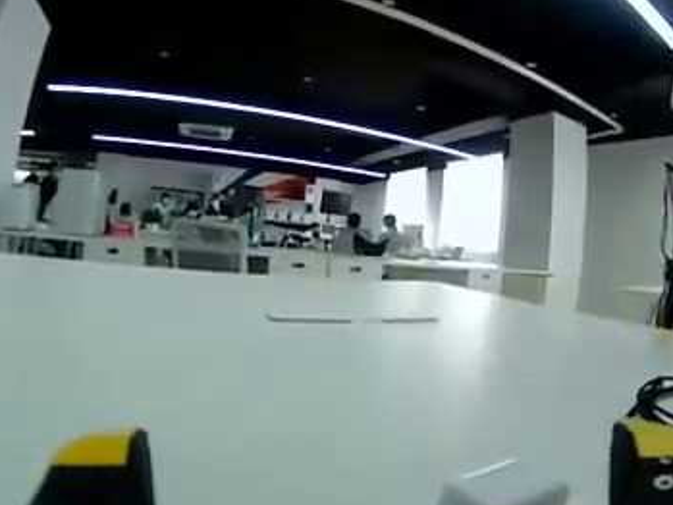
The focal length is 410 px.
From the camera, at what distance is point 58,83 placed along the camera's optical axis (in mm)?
3960

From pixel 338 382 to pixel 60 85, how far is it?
18.251ft

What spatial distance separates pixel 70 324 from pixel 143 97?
5.19m

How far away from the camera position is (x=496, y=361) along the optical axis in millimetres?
443

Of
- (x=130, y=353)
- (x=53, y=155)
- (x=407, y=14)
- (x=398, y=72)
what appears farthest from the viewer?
(x=53, y=155)

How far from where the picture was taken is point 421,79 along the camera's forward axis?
4.08m

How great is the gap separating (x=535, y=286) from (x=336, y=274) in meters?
2.59

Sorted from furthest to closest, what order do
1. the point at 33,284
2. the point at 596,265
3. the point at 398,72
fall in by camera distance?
the point at 596,265 > the point at 398,72 > the point at 33,284

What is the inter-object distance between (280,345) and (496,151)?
5.78 metres

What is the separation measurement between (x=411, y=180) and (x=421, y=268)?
2.97 metres

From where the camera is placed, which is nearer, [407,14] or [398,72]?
[407,14]

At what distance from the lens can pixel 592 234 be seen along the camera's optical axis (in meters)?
4.73

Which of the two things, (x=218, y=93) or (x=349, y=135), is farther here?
(x=349, y=135)

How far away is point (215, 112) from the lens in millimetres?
5207

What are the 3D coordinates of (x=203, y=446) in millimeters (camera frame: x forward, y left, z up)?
(216, 82, -116)

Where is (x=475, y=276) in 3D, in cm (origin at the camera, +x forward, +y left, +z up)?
(329.1, -116.8, -20.7)

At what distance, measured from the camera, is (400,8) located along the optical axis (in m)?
2.80

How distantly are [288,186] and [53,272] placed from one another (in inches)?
214.29

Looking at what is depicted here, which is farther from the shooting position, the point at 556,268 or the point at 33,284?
the point at 556,268

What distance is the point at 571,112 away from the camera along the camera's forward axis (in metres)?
4.21

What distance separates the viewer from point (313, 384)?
0.35 m

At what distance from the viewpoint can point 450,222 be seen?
603.2 centimetres

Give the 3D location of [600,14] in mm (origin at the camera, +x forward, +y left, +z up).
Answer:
(2272, -2022, 1881)
